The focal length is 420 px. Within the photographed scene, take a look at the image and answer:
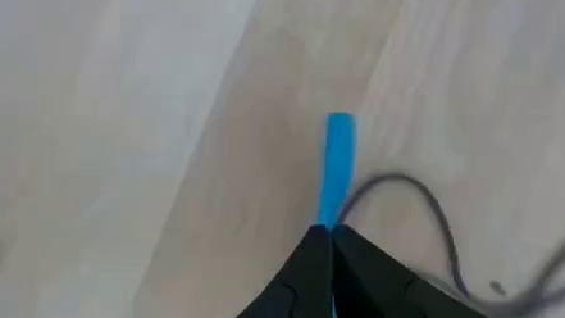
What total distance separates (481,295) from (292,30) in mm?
121

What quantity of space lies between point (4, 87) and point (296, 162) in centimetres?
10.2

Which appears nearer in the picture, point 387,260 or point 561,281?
point 387,260

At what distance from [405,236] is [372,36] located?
0.073 m

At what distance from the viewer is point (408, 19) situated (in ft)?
0.481

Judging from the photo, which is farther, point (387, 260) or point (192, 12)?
point (192, 12)

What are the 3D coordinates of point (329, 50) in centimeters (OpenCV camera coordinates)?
(1.7, -3.8, 14.6)

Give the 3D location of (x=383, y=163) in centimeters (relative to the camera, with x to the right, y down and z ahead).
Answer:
(3.6, 0.2, 14.9)

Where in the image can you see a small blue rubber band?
(336, 168)

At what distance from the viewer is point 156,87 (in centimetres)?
14.3

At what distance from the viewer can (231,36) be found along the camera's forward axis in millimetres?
143

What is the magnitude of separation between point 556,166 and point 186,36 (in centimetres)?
14.3

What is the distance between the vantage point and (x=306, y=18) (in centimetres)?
14.4

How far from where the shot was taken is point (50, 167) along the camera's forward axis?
0.466ft

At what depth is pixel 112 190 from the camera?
144 mm

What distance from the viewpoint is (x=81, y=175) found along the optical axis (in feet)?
0.469

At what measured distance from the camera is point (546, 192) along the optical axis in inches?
6.06
